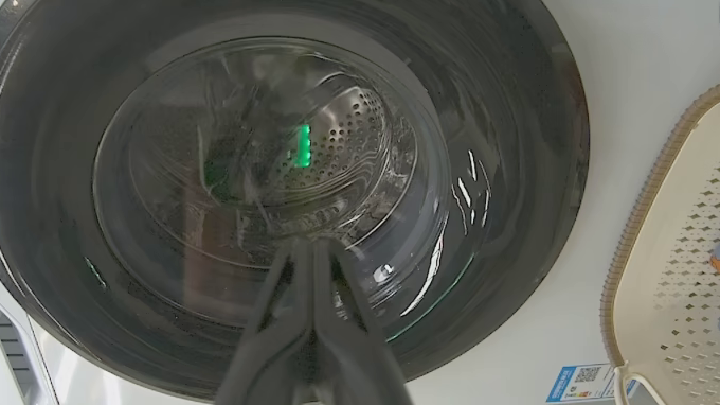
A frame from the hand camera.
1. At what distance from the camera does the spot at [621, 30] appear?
15.0 in.
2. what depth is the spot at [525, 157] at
15.3 in.
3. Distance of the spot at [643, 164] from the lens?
18.0 in.
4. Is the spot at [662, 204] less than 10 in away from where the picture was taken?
No.
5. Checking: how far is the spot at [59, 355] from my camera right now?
19.1 in.
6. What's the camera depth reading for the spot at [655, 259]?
19.5 in.
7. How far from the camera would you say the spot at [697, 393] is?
18.5 in.
